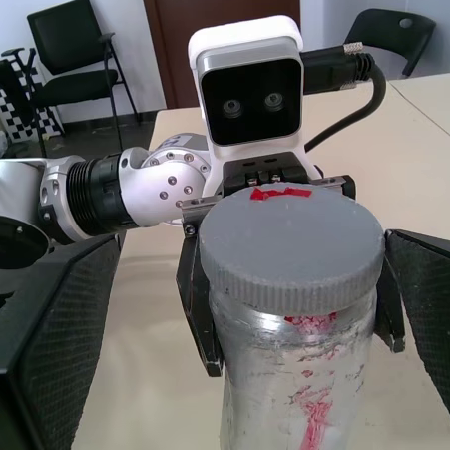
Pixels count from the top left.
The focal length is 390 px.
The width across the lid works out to 1.7 inches.
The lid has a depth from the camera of 3.5 inches.
